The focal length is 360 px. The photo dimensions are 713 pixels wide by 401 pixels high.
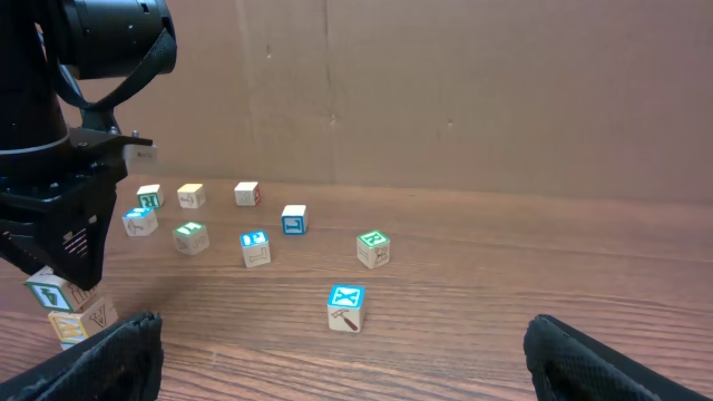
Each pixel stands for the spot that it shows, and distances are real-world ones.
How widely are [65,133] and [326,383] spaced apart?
259 mm

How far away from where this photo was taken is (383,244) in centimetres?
41.8

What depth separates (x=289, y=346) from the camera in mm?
322

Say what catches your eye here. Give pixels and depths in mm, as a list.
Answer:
- cardboard wall (447, 90): 549 mm
- tower (65, 309): 274 mm

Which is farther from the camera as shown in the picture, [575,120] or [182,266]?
[575,120]

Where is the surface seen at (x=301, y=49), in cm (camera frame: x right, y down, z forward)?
(-8.1, -23.4, 56.5)

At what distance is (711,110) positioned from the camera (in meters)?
0.493

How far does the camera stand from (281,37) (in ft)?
1.846

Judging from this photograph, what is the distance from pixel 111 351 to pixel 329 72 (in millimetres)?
551

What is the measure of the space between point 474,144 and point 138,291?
502 millimetres

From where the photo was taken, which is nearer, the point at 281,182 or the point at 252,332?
the point at 252,332

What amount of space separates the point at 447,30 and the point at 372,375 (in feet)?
1.505

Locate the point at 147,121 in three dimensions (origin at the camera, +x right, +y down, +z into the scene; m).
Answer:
(-0.392, -0.146, 0.684)

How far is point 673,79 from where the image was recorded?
0.486m

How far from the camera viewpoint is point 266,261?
1.431ft

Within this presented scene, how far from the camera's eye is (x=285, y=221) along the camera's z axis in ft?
1.605

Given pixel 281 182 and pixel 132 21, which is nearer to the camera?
pixel 132 21

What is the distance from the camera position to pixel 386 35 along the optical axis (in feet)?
1.744
